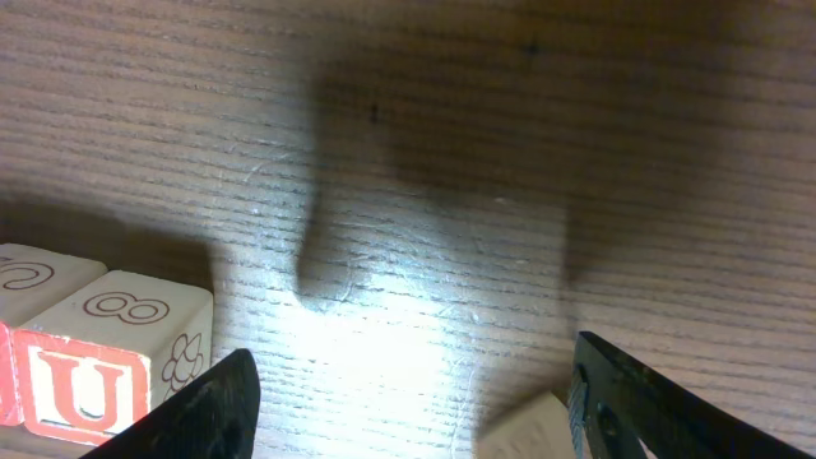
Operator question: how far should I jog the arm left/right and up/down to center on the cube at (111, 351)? left 6.3 cm / up 1.0 cm
